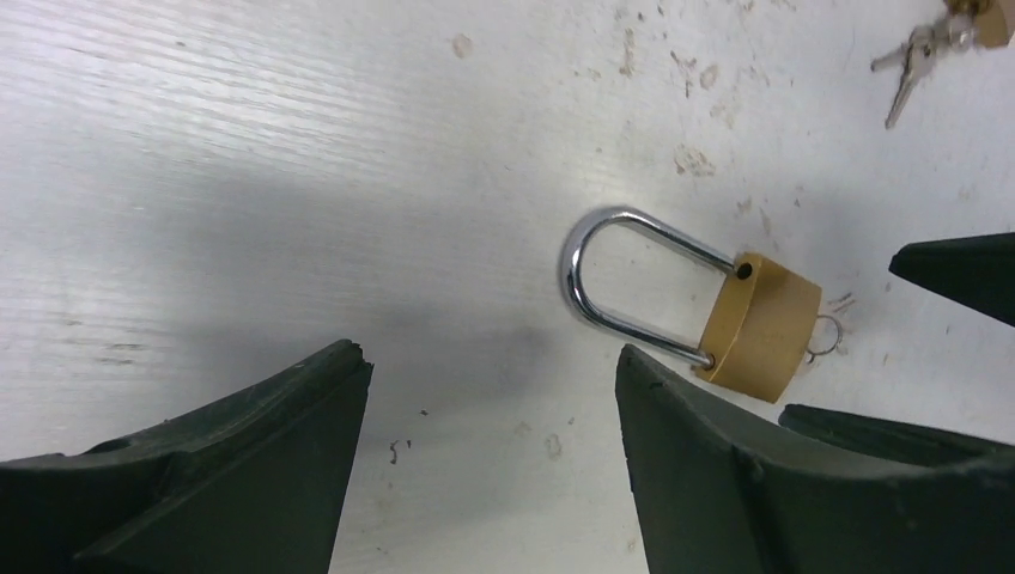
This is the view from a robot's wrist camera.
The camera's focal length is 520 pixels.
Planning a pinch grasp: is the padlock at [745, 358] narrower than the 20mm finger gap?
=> No
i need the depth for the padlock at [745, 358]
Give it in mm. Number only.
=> 213
